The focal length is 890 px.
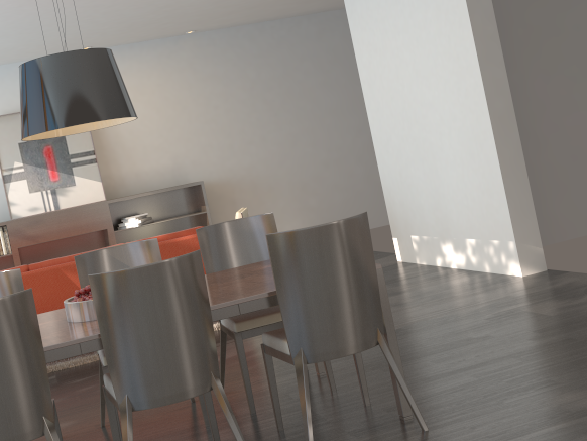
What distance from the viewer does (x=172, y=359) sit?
363 centimetres

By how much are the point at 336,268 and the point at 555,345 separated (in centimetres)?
169

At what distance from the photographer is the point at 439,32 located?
24.1ft

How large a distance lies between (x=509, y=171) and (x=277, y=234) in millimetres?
3648

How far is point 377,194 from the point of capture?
12.9m

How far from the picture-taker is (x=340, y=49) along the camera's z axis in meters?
12.7

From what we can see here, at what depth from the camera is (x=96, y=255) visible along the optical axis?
500 centimetres

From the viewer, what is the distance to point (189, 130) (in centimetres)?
1199

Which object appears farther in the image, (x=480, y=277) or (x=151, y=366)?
(x=480, y=277)

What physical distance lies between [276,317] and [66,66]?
1718mm

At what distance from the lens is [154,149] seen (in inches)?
466

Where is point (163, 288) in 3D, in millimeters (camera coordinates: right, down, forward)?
(-518, 269, 3564)

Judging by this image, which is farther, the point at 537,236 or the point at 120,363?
the point at 537,236

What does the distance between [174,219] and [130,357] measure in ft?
25.3

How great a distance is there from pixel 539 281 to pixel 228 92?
6.44 metres

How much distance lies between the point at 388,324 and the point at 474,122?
11.3 ft

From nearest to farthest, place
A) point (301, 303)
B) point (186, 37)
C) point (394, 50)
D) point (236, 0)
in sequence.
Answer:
point (301, 303) < point (394, 50) < point (236, 0) < point (186, 37)

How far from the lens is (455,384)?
4.53 meters

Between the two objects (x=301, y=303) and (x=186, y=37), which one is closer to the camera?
(x=301, y=303)

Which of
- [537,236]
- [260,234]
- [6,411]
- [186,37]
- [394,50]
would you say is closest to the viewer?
[6,411]

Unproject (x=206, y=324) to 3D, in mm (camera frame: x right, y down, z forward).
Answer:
(-363, 430, 3726)

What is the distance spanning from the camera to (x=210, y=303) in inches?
155

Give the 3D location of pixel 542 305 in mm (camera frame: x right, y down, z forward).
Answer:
(1592, 539, 5914)
